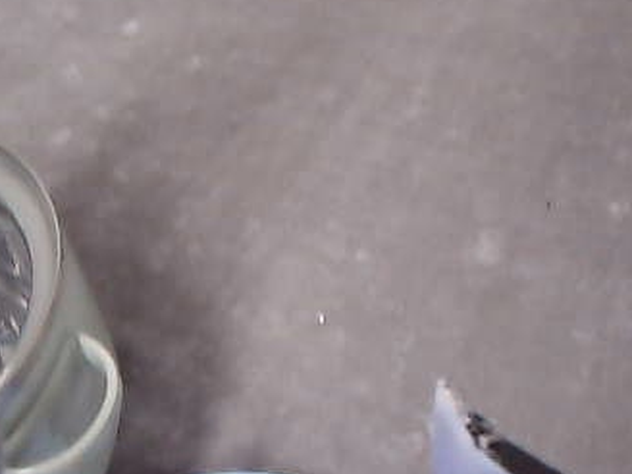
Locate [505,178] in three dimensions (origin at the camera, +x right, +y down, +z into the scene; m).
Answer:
(0.121, -0.038, 0.578)

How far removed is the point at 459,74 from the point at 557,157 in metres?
0.11

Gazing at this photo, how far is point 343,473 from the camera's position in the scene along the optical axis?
17.45 inches

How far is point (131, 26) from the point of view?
72.7 cm

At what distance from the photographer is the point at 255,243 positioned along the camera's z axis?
1.809 feet

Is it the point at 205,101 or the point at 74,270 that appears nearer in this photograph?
the point at 74,270

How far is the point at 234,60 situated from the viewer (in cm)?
68.6

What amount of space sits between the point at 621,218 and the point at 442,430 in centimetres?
45.2

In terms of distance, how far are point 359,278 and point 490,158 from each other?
0.436 feet

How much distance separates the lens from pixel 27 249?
1.312ft

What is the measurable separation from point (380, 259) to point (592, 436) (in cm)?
15.6

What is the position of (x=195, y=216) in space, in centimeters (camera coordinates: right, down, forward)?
(-8.0, -1.4, 57.1)

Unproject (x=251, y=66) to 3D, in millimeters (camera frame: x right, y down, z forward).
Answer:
(-50, -133, 678)

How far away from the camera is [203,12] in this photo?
28.90 inches

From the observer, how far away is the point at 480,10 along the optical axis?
2.326ft

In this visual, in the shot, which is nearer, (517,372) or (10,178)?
(10,178)

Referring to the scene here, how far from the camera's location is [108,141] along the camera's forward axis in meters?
0.63

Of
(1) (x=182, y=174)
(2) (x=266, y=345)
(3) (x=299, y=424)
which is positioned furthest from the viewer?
(1) (x=182, y=174)

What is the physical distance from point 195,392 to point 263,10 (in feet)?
1.23

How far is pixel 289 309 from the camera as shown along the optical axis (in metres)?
0.52

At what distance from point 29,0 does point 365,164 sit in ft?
1.22

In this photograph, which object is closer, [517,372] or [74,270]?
[74,270]

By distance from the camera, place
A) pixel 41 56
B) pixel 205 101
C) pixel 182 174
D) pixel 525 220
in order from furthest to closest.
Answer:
pixel 41 56, pixel 205 101, pixel 182 174, pixel 525 220
